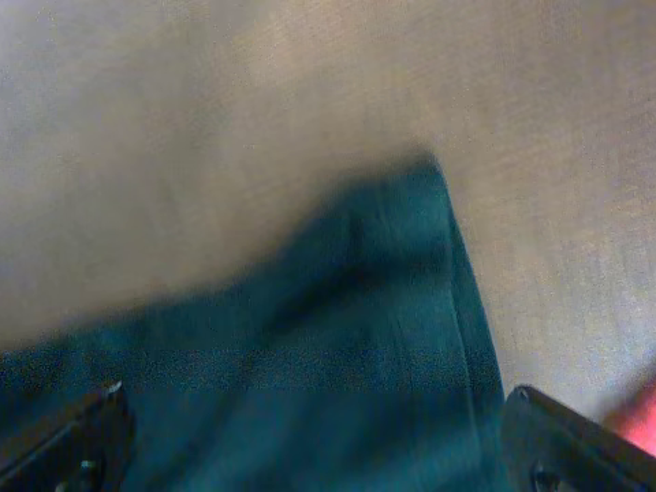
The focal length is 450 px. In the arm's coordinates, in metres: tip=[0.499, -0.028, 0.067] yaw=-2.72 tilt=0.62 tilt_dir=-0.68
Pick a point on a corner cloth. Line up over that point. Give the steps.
Corner cloth: pixel (347, 340)
Spot straight below the gripper: (375, 362)
Gap right in the picture: about -0.011 m
Gap up in the picture: about 0.007 m
Picture right, in the arm's axes = (cos(yaw), sin(yaw)) = (cos(-2.72), sin(-2.72)) = (-0.912, -0.409)
Picture up, in the arm's axes = (-sin(yaw), cos(yaw)) = (0.409, -0.912)
Move = gap right * picture right + gap up * picture up = -0.011 * (-0.912, -0.409) + 0.007 * (0.409, -0.912) = (0.013, -0.002) m
Target = tip + move = (0.499, -0.028) + (0.013, -0.002) = (0.512, -0.030) m
Distance to move = sqrt(0.013^2 + (-0.002)^2) = 0.013 m
Lined up to begin with (within 0.02 m)? 0.013 < 0.02, so yes
